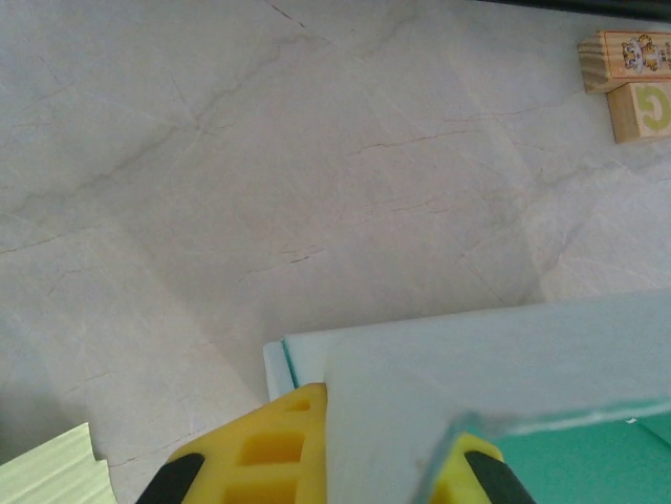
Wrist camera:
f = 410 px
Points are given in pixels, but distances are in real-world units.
- point-to-point distance the spot at (196,365)–the spot at (164,58): 0.131m
- the spot at (100,107) z distance from camera: 0.167m
- farther item, the spot at (196,365) vs the spot at (644,147): The spot at (644,147)
- depth to the spot at (164,58): 0.175m
- the spot at (390,326) range from camera: 0.182m
- the spot at (100,107) to the spot at (644,147) straight line: 0.285m
